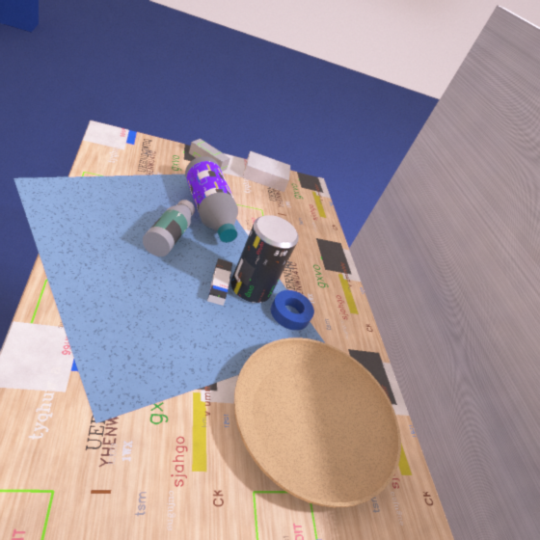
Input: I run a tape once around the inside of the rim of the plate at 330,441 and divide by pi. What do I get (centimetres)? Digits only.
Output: 20.7
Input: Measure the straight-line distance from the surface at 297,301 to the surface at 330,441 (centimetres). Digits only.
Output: 21.4
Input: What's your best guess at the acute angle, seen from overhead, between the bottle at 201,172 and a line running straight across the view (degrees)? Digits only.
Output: 69
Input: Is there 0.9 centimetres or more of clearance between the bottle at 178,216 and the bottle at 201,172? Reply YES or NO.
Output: NO
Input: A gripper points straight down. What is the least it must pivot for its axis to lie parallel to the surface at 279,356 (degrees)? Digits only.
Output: 61
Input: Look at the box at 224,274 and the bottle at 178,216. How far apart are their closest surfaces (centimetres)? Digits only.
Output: 6.7
